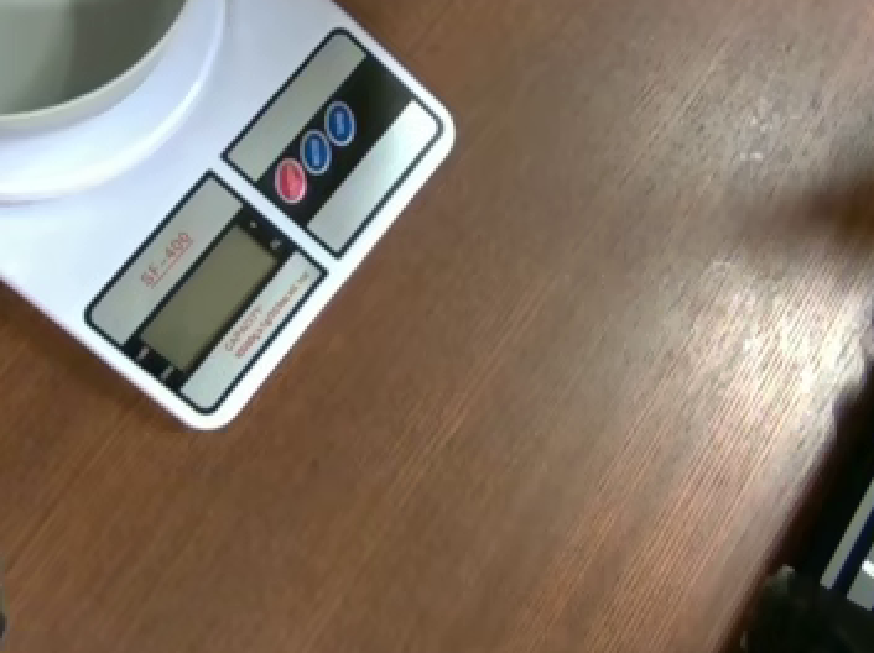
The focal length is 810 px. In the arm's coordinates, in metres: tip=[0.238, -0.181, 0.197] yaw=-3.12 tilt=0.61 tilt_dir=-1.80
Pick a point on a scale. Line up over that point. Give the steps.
Scale: pixel (184, 258)
Where the gripper would land: (290, 486)
Gap right in the image ≈ -0.040 m
Gap up in the image ≈ 0.081 m
Image right, in the arm's axes = (cos(yaw), sin(yaw)) = (cos(-3.12), sin(-3.12)) = (-1.000, -0.022)
Image up, in the arm's axes = (-sin(yaw), cos(yaw)) = (0.022, -1.000)
Move = gap right · image right + gap up · image up = -0.040 · (-1.000, -0.022) + 0.081 · (0.022, -1.000) = (0.042, -0.080) m
Goal = tip + move = (0.238, -0.181) + (0.042, -0.080) = (0.280, -0.261) m
Length of the move = √(0.042² + (-0.080)²) = 0.090 m
Lined up already (within 0.02 m)? 0.090 ≥ 0.02, so no
